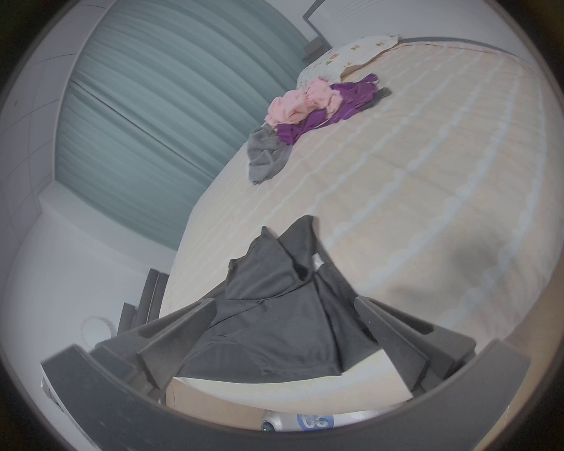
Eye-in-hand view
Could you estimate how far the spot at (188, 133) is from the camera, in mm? Depth: 1249 mm.
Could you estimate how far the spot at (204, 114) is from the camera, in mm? Depth: 1166 mm.
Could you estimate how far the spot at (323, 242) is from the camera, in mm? Depth: 210 mm.
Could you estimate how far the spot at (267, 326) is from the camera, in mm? Depth: 192 mm.
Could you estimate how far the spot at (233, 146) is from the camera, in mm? Depth: 1438 mm.
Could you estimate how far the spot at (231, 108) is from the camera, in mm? Depth: 1186 mm.
